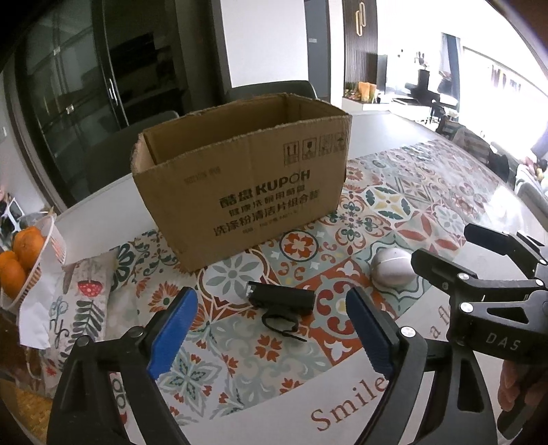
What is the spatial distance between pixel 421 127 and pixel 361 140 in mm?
407

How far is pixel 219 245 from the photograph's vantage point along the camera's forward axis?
0.240 meters

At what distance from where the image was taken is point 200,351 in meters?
0.187

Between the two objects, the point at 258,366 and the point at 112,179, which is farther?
the point at 112,179

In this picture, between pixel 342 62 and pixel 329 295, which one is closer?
pixel 329 295

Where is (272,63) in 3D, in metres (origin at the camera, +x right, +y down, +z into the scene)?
(0.008, -1.147, 1.091)

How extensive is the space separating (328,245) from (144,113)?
3166 mm

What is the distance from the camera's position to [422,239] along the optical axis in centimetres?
25.8

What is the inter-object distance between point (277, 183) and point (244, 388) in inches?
8.26

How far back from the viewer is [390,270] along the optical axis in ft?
0.666

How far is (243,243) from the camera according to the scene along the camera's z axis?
0.845 ft

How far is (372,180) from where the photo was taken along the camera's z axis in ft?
1.181

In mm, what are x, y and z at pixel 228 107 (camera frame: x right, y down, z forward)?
(-63, -181, 261)

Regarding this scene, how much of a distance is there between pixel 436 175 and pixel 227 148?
18.90 inches

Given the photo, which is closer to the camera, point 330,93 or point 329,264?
point 329,264

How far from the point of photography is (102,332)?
0.565 ft

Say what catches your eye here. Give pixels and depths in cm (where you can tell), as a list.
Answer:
- open cardboard box [247,185]: 19.9 cm
- white basket [55,244]
- black bike light [282,297]: 19.7 cm
- floral fabric pouch [86,301]

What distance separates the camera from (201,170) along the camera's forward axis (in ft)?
0.546
